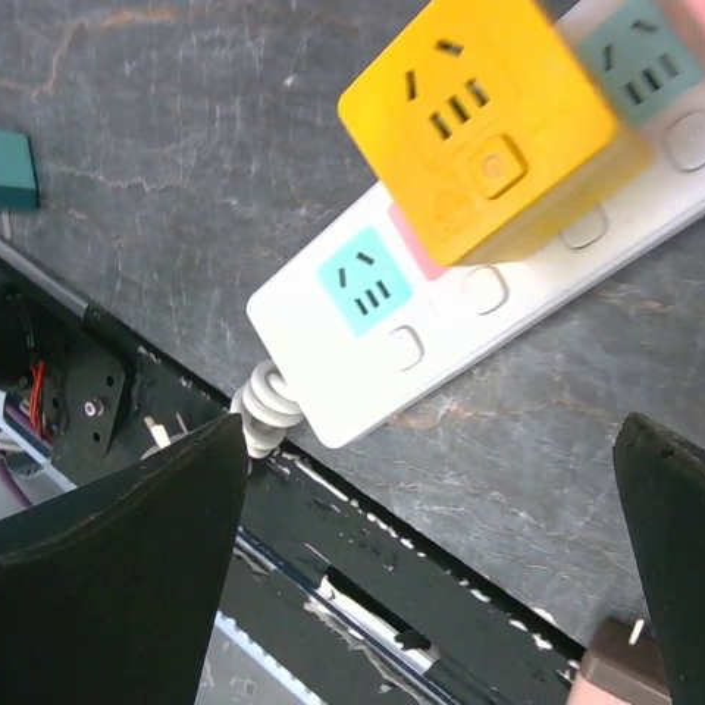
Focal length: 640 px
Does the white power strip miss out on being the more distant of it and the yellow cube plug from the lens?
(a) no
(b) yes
a
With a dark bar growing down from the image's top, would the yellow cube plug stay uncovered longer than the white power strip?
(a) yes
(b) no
b
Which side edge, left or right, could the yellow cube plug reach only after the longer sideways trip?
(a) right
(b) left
b
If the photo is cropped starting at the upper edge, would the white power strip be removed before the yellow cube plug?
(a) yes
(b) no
b
